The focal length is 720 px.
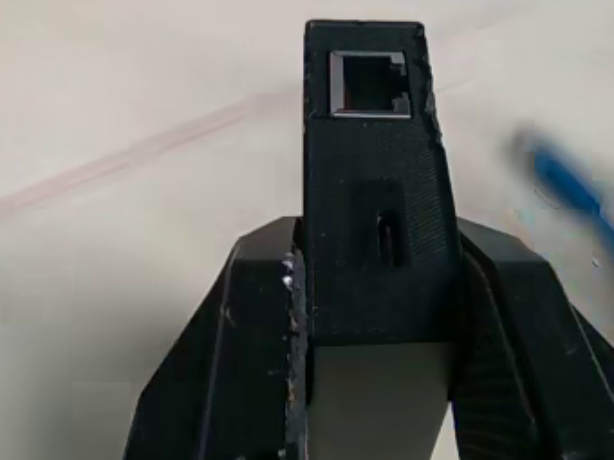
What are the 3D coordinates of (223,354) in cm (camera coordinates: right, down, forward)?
(-0.8, 1.1, 6.6)

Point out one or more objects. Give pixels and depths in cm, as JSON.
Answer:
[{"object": "small black box", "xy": [371, 183], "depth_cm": 9.0}]

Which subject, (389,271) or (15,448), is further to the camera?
(15,448)

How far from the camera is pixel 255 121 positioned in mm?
248

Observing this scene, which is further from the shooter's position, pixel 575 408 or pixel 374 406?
pixel 374 406

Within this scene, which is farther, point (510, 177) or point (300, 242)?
point (510, 177)

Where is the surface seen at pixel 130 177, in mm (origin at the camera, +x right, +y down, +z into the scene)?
(-52, -16, 212)

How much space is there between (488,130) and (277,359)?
217mm

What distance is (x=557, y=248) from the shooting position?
0.213 meters

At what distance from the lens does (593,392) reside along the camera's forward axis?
0.210 ft

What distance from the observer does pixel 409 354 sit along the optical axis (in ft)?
0.255

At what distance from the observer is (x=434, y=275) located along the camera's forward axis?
81 mm

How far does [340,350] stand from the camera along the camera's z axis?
0.077 m

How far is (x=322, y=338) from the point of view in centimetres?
7.7

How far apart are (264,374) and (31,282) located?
4.92 inches

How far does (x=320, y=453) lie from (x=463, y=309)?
2.9 cm

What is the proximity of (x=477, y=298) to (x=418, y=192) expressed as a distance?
1.8 cm

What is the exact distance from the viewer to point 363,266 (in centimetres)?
8.2
